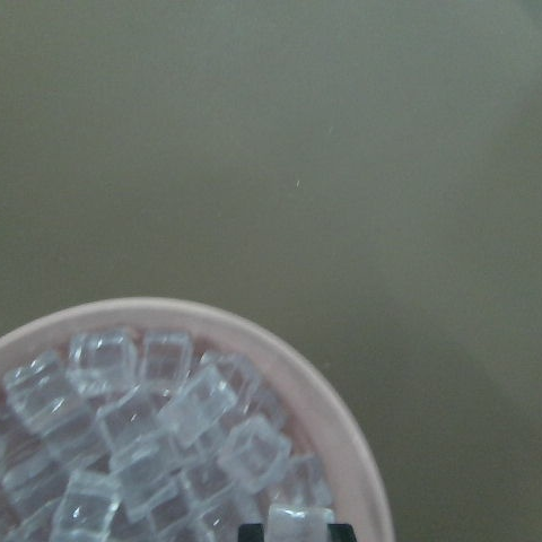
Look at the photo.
Prompt: Would you mind estimating how wide the ice seen at (254, 452) is, in meters? Return JSON.
Response: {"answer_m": 0.029}

